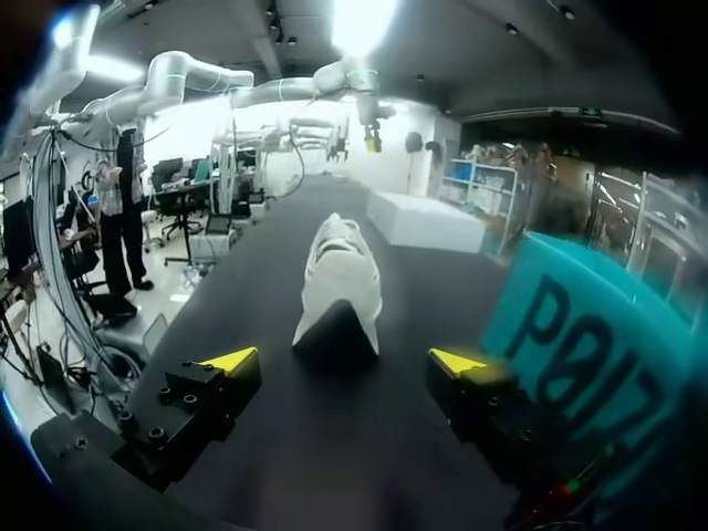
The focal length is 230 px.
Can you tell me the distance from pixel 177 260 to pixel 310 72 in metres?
3.95

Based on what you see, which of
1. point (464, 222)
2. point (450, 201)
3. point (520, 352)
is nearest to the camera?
point (520, 352)

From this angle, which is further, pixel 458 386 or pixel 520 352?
pixel 520 352

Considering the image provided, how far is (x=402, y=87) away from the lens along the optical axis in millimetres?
3735

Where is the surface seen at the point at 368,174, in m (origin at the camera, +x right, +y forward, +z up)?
(0.461, 4.551, 1.951)

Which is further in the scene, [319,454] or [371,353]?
[371,353]

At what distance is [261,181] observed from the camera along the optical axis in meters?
3.71

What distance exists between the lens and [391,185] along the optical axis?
472.9 centimetres

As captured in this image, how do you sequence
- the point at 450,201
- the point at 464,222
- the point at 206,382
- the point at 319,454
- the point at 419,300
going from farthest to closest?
the point at 450,201 → the point at 464,222 → the point at 419,300 → the point at 319,454 → the point at 206,382

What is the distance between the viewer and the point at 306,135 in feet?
7.70

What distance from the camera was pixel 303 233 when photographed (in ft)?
2.02

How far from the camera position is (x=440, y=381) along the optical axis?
8.6cm

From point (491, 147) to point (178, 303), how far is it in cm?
469.2

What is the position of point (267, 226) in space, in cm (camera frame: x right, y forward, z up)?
(-23.7, 66.3, 12.6)

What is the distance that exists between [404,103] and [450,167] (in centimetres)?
174.0

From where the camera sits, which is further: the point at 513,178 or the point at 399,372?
the point at 513,178

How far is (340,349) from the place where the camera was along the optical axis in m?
0.23

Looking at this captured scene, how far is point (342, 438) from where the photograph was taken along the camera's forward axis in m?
0.15

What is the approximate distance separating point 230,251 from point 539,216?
12.782 ft

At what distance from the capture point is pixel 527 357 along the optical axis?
0.17 m

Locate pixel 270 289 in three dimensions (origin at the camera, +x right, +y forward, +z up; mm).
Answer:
(-118, 348, -32)

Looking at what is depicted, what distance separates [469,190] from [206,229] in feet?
13.62

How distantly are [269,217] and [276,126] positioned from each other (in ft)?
3.62
